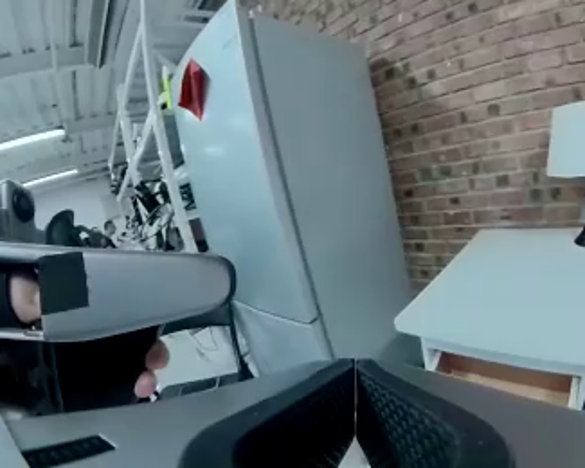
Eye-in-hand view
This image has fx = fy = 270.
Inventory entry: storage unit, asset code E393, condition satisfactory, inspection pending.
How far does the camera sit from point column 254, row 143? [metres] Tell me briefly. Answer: About 0.615m.
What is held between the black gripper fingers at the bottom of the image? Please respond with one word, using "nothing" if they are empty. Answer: Nothing
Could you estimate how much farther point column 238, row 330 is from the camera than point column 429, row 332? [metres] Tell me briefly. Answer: 0.698m more distance.
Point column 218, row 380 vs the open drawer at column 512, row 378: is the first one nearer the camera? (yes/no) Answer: No
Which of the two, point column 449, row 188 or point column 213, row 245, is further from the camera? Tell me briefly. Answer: I'd go with point column 213, row 245.
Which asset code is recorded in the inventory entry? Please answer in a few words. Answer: Asset code E393
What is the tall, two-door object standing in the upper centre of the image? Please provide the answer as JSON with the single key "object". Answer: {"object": "refrigerator"}
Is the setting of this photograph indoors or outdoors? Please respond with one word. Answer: Indoors
